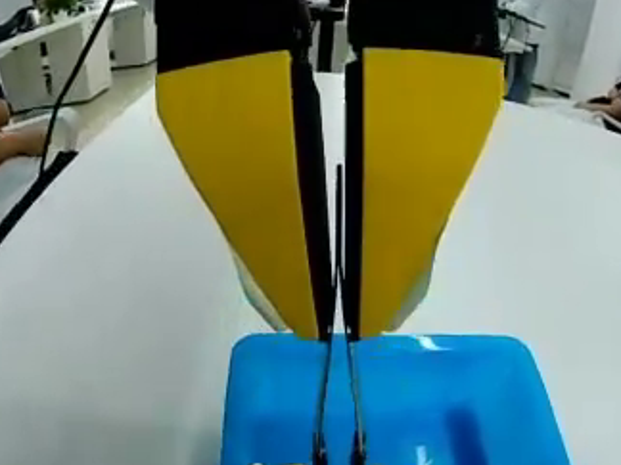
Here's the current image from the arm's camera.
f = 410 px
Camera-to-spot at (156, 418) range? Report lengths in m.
0.170
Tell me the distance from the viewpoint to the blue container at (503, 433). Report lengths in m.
0.144
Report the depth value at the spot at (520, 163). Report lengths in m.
0.430
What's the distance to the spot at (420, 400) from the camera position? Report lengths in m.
0.170
